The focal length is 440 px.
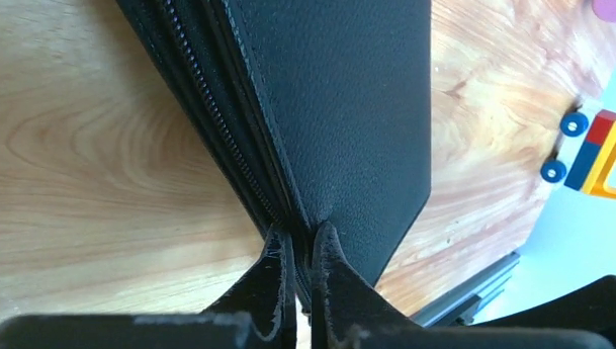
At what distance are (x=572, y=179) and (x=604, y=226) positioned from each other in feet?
0.661

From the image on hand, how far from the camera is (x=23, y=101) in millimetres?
97

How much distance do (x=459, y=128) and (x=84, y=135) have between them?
0.789ft

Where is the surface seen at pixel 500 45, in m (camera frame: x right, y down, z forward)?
(0.123, -0.083, 0.279)

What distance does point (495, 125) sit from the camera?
340 millimetres

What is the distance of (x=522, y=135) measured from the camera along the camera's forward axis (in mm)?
410

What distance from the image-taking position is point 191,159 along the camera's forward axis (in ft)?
0.453

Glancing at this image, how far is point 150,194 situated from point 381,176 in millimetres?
108

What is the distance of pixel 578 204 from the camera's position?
68.5 centimetres

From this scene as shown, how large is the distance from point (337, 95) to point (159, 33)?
0.228 ft

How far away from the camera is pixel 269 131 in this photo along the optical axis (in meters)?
0.125

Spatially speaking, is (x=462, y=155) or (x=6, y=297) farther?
(x=462, y=155)

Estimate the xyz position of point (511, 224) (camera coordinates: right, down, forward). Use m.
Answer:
(0.261, 0.064, 0.558)

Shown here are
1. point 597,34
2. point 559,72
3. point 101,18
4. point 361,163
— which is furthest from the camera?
point 597,34

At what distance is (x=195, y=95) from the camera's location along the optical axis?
0.114m

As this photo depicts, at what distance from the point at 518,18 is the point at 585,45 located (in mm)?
215

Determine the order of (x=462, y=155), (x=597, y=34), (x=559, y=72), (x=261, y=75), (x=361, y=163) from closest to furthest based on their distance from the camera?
(x=261, y=75) → (x=361, y=163) → (x=462, y=155) → (x=559, y=72) → (x=597, y=34)

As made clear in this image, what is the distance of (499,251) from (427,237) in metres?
0.291

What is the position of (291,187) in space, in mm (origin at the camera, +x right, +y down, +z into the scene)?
(-5, 4, 136)

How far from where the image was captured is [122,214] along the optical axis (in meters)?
0.128

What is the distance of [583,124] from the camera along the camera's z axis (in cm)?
49.6

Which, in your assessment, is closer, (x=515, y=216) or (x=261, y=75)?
(x=261, y=75)

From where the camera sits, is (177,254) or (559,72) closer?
(177,254)
